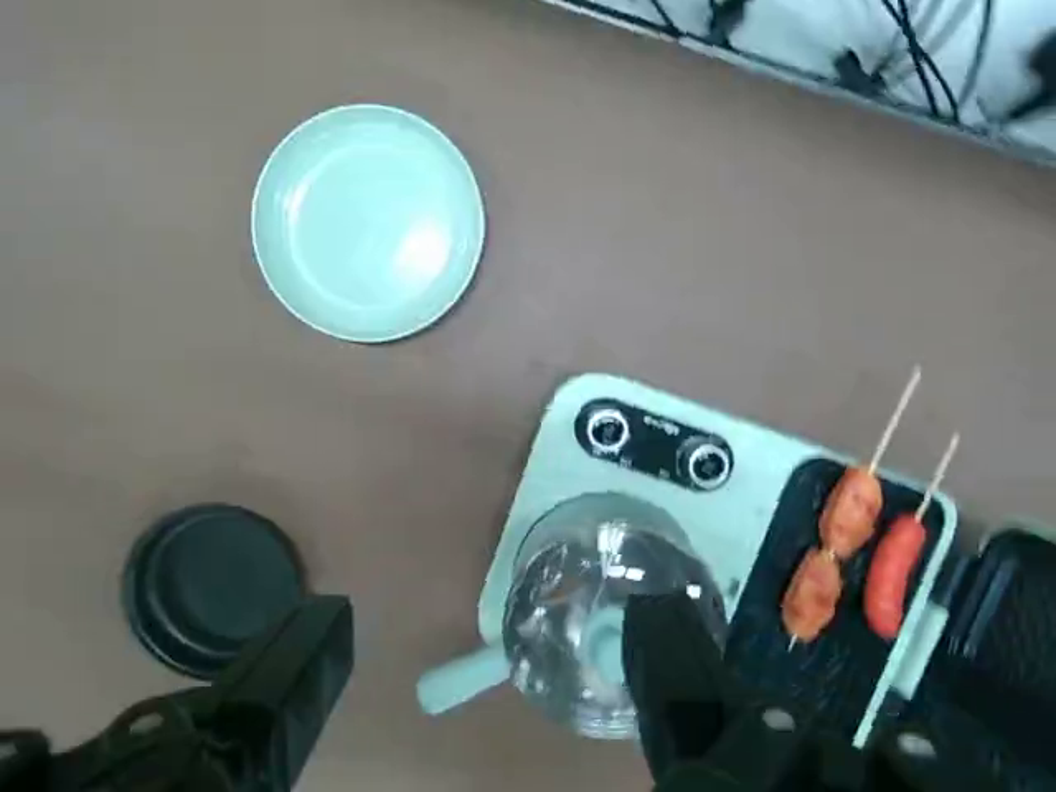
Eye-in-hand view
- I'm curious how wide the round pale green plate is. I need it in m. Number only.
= 0.200
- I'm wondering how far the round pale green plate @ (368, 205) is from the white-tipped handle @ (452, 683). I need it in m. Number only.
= 0.400
